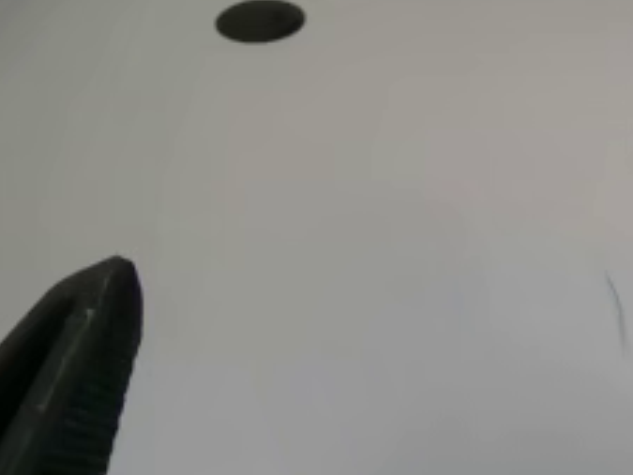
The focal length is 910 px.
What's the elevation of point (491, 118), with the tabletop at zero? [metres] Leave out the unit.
0.000
